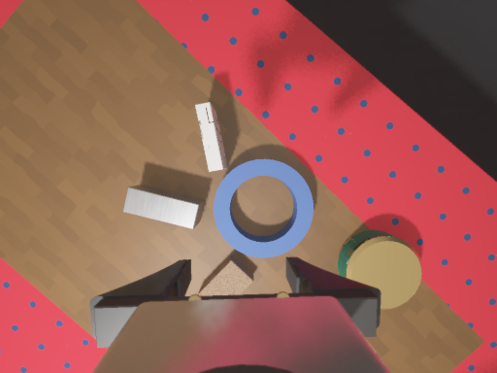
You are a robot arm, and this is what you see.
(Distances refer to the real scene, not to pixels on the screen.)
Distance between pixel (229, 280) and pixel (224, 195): 0.101 m
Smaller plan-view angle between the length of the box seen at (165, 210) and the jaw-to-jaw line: 15°
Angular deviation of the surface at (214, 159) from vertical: 90°
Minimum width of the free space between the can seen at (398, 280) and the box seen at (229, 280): 0.104 m
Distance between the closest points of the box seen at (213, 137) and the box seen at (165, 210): 0.038 m
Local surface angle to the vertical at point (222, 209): 90°
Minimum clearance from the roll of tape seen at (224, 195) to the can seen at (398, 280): 0.054 m
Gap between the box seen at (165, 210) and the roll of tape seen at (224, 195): 0.014 m
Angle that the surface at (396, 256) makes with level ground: 0°
